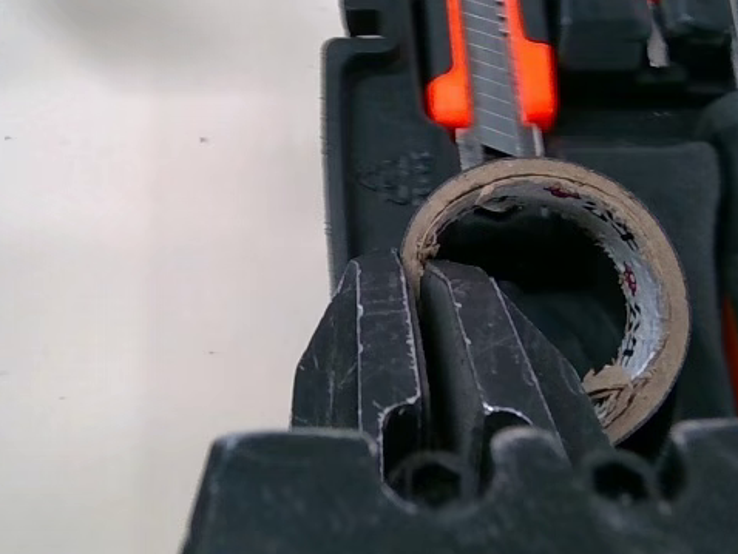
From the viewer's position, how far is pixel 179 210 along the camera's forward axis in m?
0.15

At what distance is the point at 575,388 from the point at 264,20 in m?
0.15

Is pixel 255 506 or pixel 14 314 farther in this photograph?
pixel 14 314

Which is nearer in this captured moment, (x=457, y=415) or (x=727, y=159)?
(x=457, y=415)

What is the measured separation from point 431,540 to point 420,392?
0.86 inches

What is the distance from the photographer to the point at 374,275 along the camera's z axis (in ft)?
0.29

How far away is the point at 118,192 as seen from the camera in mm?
156

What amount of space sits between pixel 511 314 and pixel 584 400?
15mm

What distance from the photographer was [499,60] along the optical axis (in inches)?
5.64

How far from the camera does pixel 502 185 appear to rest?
0.328 ft

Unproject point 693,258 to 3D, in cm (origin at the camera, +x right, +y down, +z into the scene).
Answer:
(6.8, -0.4, 12.6)

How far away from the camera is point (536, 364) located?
0.226ft

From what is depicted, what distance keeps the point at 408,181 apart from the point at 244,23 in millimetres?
79

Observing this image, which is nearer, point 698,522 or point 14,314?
point 698,522

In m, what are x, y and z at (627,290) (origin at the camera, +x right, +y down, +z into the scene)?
(0.046, 0.002, 0.108)

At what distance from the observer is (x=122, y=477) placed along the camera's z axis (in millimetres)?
135

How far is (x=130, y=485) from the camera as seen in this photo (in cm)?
13.5

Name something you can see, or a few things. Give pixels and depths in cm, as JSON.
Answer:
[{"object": "dark grey tape roll", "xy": [633, 293], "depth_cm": 10.6}, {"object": "orange-black utility knife", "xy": [491, 28], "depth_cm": 14.5}]
